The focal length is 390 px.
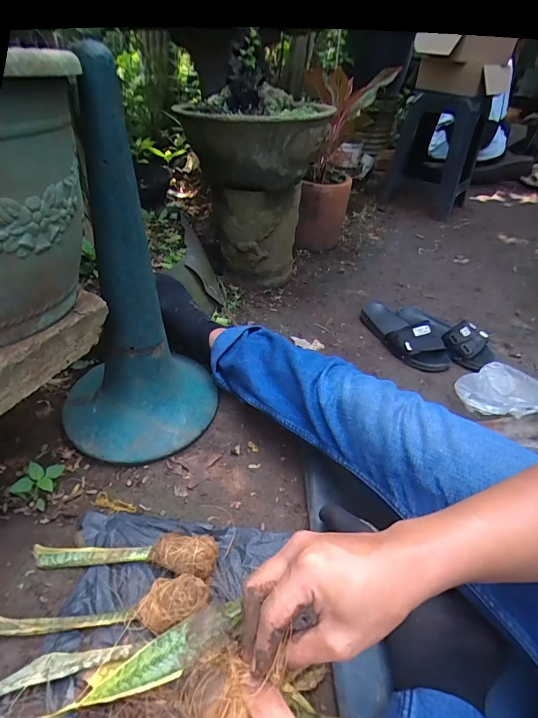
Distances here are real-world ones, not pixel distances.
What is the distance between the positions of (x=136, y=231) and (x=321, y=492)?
45.3cm

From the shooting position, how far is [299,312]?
1.045 meters

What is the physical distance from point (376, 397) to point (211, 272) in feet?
2.194

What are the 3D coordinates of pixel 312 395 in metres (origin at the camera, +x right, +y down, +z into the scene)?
(0.064, 0.053, 0.569)

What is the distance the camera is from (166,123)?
1594mm

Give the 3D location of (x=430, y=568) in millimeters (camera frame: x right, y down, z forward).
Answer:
(115, 149, 275)

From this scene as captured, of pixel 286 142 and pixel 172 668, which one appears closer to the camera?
pixel 172 668

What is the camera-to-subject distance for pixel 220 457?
0.665 metres

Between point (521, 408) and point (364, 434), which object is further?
point (521, 408)

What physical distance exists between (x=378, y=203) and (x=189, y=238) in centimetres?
115.5

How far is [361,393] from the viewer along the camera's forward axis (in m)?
0.511

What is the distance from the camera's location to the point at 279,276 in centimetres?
109.1

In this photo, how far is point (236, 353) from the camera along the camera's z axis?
686 millimetres

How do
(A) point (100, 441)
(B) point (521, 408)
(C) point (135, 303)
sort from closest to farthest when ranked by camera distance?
(C) point (135, 303), (A) point (100, 441), (B) point (521, 408)

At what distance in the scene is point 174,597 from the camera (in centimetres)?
45.4

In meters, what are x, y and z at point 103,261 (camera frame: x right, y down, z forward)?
(-0.222, -0.131, 0.519)

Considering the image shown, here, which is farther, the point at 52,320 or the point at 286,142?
the point at 286,142

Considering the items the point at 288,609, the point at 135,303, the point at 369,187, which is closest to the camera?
the point at 288,609

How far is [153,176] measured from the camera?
4.233ft

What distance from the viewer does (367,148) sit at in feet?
5.264

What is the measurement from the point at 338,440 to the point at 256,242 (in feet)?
2.092

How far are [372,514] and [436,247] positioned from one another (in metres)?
1.291

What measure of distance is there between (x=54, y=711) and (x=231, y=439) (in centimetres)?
39.7
